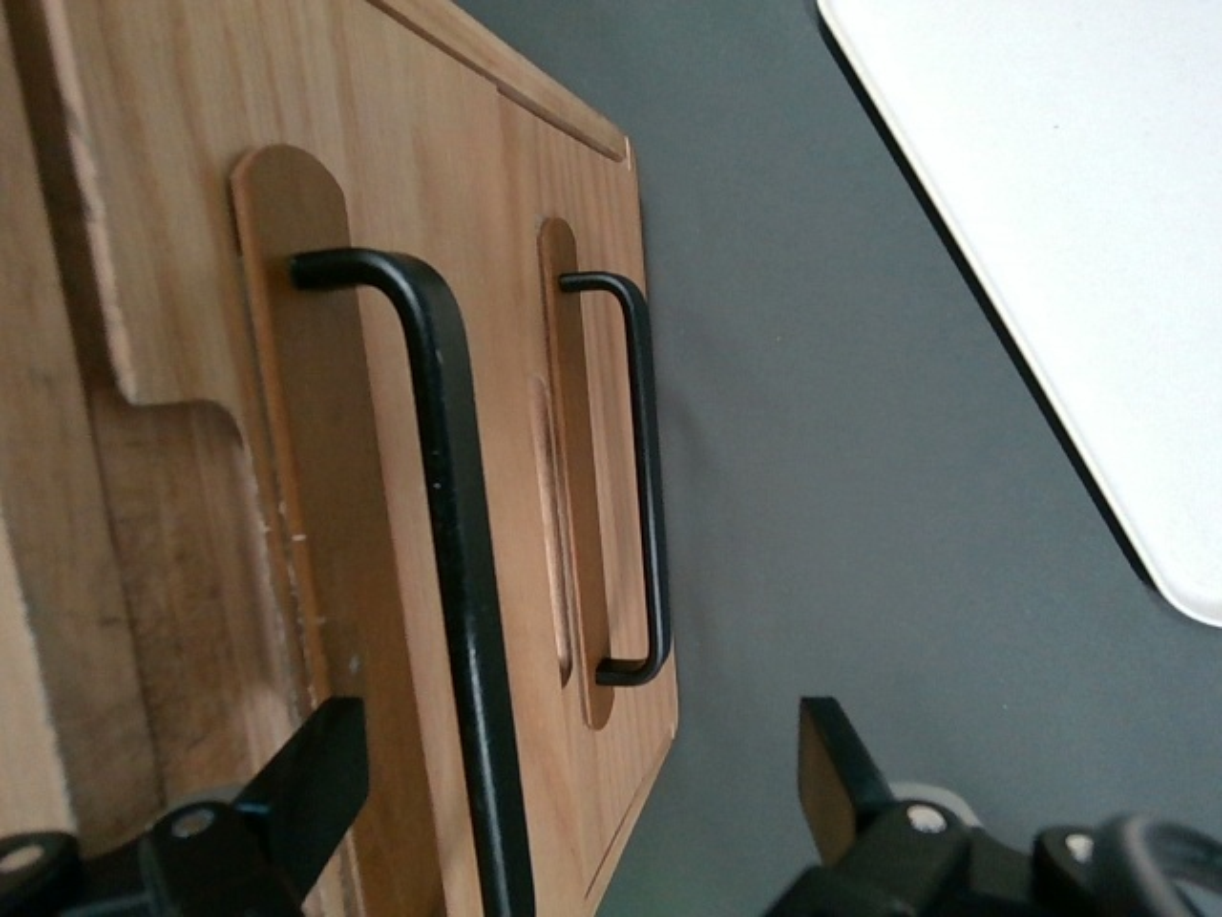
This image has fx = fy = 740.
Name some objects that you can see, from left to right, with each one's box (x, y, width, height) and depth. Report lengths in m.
wooden cabinet: [0, 0, 676, 917], 0.128 m
white board: [819, 0, 403, 627], 0.340 m

